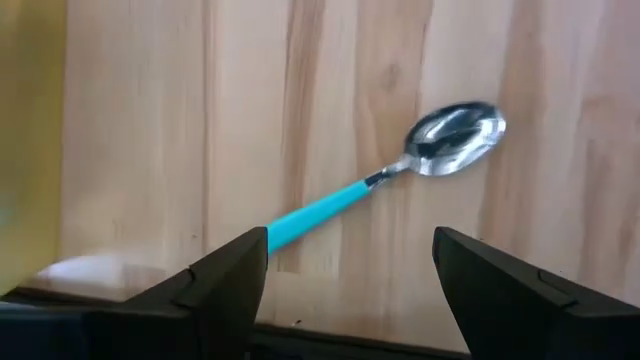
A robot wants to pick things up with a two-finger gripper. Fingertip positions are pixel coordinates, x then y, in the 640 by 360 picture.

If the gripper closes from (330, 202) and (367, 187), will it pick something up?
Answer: No

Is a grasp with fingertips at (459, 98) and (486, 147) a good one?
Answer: No

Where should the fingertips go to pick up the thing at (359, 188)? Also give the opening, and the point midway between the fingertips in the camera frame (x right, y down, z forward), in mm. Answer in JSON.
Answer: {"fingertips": [[341, 176], [356, 213]], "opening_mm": 26, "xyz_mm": [17, 8, 214]}

